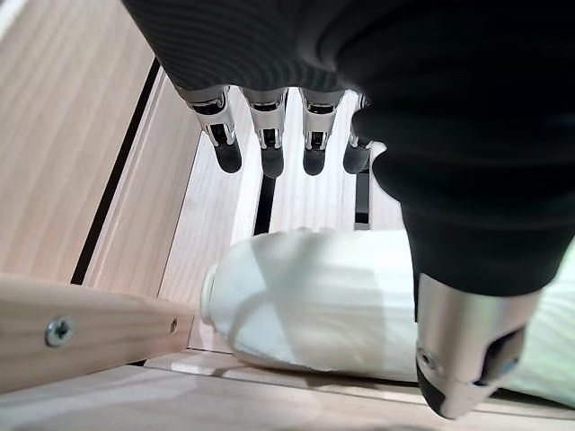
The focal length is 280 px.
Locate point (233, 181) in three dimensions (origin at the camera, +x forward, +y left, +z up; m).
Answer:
(0.258, 0.055, 0.048)

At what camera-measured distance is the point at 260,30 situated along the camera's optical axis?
62 mm

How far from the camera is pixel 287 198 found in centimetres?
25.2

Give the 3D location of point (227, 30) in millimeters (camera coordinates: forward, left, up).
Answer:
(65, 15, 47)

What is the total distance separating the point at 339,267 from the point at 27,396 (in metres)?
0.119

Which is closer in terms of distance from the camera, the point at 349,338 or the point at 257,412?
the point at 257,412

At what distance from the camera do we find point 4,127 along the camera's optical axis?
123 mm

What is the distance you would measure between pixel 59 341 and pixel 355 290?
11.2 cm

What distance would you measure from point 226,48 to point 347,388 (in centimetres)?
13.9

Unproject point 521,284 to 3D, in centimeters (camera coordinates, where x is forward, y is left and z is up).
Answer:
(6.1, -4.9, -1.1)

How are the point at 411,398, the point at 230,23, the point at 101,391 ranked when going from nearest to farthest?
the point at 230,23 < the point at 101,391 < the point at 411,398

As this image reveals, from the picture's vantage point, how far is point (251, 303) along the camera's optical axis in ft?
0.476

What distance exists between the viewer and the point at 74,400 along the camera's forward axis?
0.077m

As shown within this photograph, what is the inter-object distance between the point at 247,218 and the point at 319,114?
129mm

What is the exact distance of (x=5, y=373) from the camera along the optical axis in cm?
7.1

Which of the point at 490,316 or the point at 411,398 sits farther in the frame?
the point at 411,398

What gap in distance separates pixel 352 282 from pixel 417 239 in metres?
0.073

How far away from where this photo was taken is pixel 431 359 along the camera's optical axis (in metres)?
0.079

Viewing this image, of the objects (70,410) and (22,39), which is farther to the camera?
(22,39)

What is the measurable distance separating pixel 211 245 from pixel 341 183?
0.414 feet

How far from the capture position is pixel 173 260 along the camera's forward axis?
239 millimetres

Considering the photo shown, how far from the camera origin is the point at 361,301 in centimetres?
13.5

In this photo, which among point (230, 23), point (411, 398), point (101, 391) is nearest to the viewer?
point (230, 23)
